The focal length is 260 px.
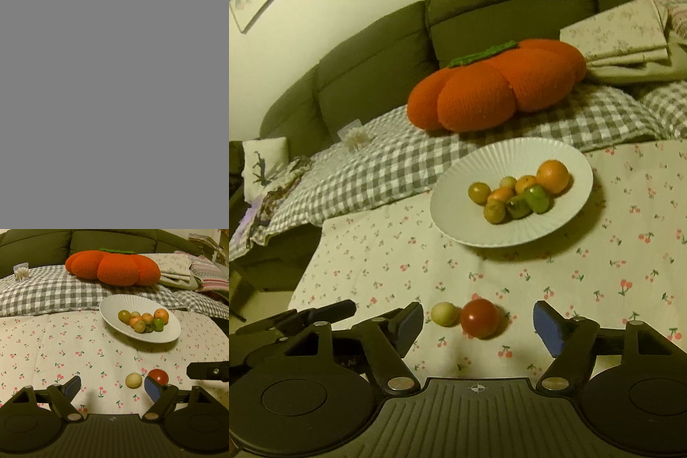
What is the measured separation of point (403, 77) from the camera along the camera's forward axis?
0.809m

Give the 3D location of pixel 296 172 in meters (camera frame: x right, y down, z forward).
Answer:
(-0.637, -0.226, 0.877)

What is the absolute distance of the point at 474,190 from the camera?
13.34 inches

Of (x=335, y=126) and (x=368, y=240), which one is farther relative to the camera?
(x=335, y=126)

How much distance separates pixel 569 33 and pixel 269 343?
32.79 inches

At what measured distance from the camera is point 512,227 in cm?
29.3

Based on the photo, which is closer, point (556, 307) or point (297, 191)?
point (556, 307)

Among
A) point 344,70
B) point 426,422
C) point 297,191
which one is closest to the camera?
point 426,422

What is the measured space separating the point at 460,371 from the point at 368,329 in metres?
0.161

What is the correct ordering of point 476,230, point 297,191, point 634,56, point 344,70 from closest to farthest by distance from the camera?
point 476,230 → point 634,56 → point 297,191 → point 344,70

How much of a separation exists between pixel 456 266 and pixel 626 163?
264mm

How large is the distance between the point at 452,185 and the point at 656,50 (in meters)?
0.480

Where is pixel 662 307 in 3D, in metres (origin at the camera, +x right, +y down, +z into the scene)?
(0.174, 0.065, 0.168)

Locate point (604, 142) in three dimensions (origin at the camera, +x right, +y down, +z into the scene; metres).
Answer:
(0.208, -0.129, 0.323)

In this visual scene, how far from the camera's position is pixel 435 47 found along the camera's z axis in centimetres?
76.4

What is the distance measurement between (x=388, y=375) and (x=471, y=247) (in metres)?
0.257

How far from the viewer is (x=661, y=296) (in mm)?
174

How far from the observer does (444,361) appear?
0.742 ft

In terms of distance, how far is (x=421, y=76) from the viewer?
31.57 inches

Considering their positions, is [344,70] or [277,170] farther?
[277,170]

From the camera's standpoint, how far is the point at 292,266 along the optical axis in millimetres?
802

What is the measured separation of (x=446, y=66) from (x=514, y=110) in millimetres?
581

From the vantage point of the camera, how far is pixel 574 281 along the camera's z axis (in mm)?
228
